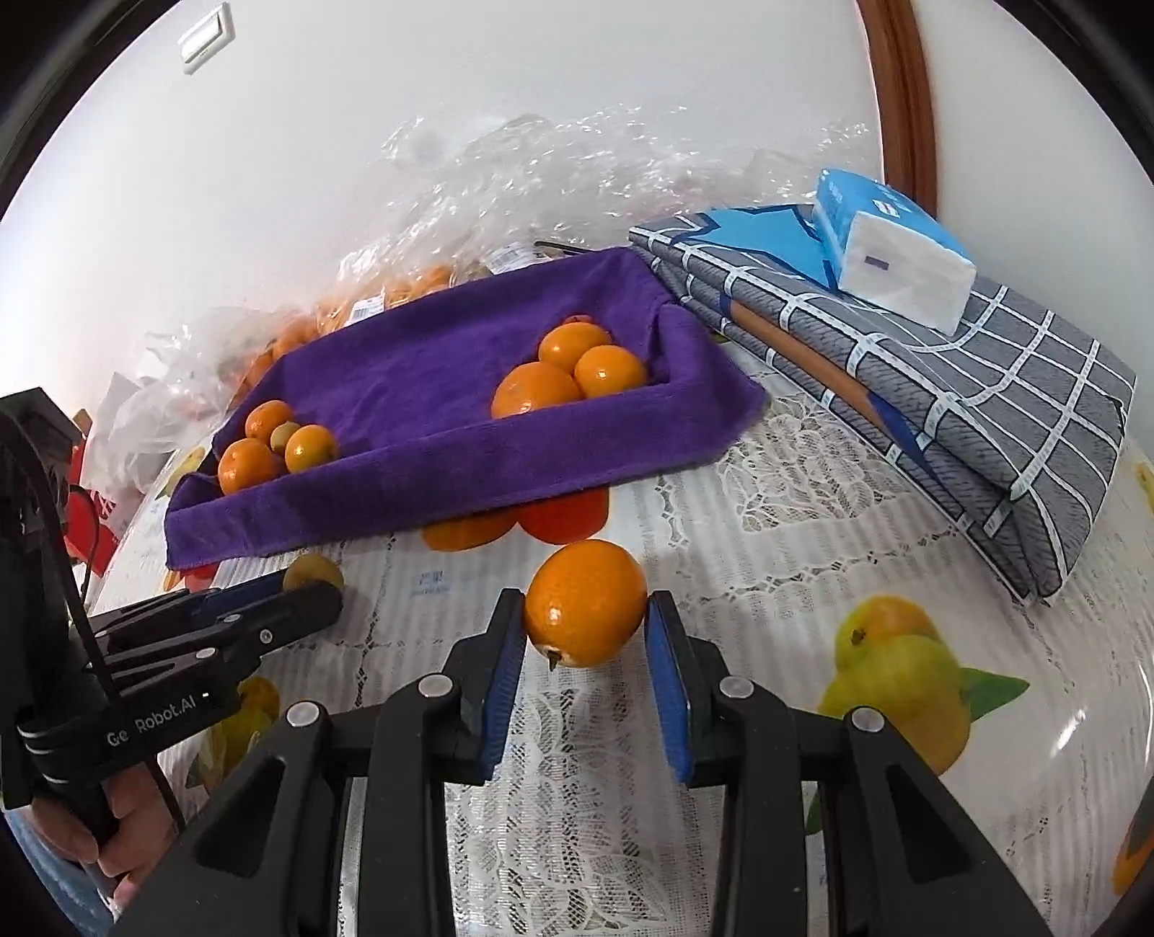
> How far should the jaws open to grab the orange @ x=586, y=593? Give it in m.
0.034 m.
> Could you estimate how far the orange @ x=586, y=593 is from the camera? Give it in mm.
107 mm.
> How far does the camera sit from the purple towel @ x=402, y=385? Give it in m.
0.284 m.
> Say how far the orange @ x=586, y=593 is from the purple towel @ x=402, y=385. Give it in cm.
23.9 cm.
